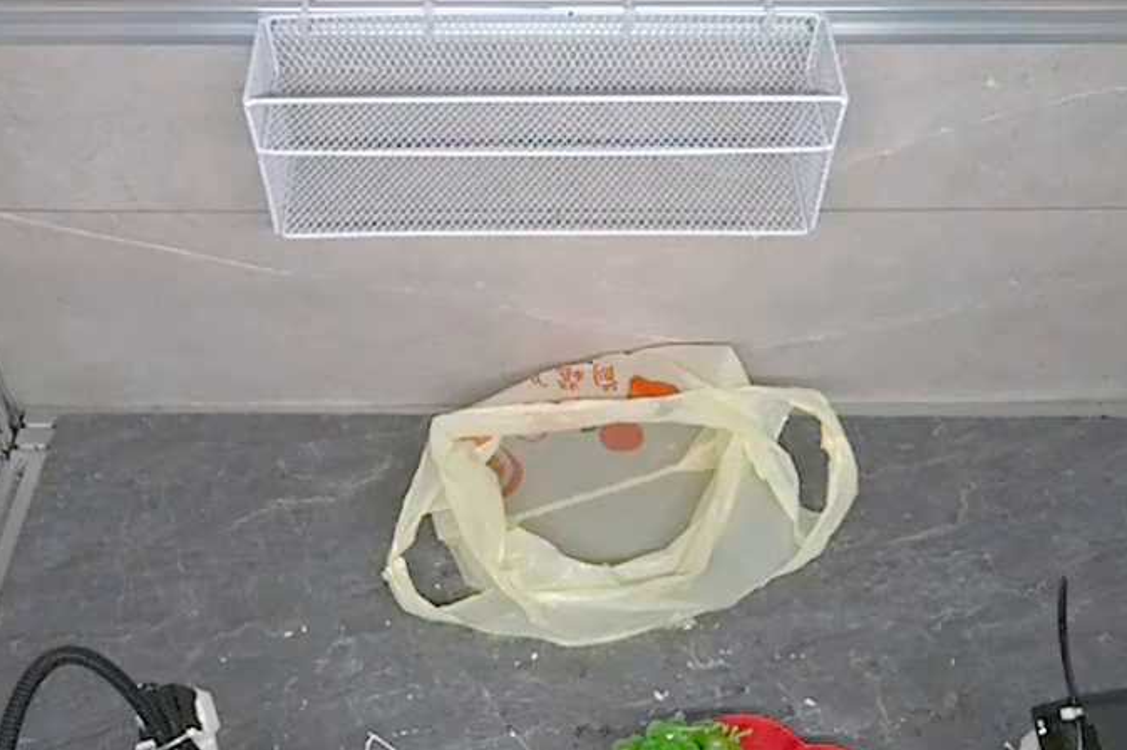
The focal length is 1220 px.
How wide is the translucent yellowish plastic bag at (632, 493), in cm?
37.7
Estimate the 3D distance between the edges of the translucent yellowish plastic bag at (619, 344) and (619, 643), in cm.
30.1
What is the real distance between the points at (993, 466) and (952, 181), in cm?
28.8
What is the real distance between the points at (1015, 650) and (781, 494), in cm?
24.0
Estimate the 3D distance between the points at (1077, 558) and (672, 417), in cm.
39.7
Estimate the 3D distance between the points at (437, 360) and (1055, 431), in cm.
62.3
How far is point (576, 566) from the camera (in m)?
1.016
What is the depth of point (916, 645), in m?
1.061
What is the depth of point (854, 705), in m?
1.021
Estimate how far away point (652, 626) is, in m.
1.049
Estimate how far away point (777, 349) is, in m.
1.201
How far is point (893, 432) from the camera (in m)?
1.223
